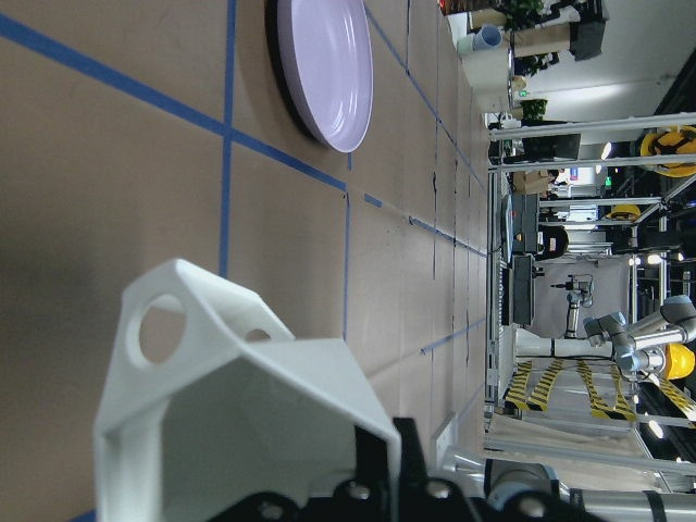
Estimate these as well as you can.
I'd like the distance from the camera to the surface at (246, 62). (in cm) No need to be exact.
approx. 39 cm
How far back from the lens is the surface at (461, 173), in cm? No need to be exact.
approx. 136 cm
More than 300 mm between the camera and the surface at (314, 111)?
yes
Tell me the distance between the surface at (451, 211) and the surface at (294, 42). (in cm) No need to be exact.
approx. 87 cm
